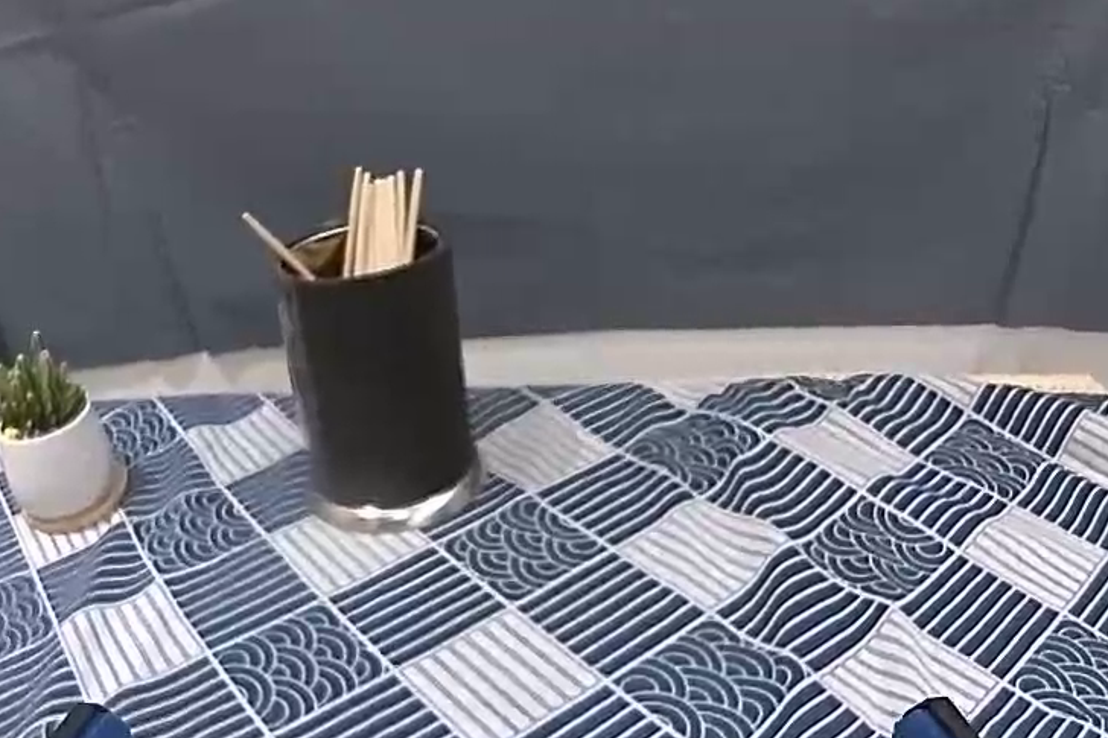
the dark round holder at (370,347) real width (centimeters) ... 10.0
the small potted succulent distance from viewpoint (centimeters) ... 56.2
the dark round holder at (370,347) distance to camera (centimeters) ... 52.0
